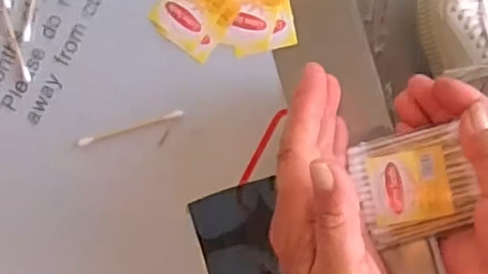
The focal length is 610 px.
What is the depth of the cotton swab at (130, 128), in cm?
38.1
